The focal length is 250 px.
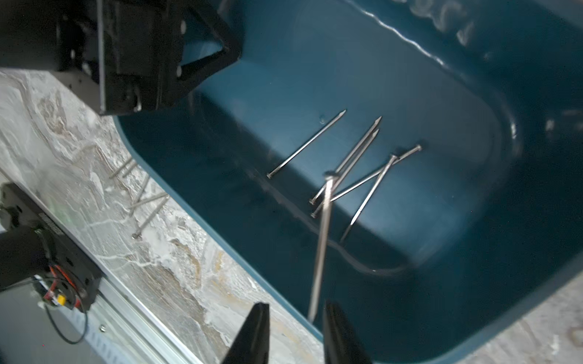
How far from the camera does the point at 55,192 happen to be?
0.331 m

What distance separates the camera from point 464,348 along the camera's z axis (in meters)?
0.108

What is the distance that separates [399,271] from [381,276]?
1.3 cm

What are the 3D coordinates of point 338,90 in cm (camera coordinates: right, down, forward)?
(3.3, -6.0, 17.0)

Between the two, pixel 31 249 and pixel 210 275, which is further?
pixel 31 249

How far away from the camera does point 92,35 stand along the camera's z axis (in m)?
0.114

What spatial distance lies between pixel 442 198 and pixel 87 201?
37.5 centimetres

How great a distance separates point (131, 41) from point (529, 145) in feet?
0.689

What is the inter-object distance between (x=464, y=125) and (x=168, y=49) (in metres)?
0.170

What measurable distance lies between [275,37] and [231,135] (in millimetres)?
80

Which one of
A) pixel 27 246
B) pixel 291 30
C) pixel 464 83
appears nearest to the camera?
pixel 464 83

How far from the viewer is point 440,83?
0.477 feet

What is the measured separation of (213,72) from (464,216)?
0.184 m

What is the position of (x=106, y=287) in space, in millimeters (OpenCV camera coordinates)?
(-233, 124, 326)

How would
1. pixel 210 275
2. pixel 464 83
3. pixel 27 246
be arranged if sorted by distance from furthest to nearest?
pixel 27 246, pixel 210 275, pixel 464 83

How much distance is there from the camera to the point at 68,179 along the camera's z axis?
314mm

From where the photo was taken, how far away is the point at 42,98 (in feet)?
0.998

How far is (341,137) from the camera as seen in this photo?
17.5cm

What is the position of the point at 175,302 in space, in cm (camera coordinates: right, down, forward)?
(-12.6, 12.2, 27.9)

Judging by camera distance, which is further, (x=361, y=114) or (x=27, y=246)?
(x=27, y=246)

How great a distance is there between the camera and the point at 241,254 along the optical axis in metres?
0.150

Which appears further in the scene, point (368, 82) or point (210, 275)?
point (210, 275)

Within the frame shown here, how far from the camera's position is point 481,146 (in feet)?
0.468
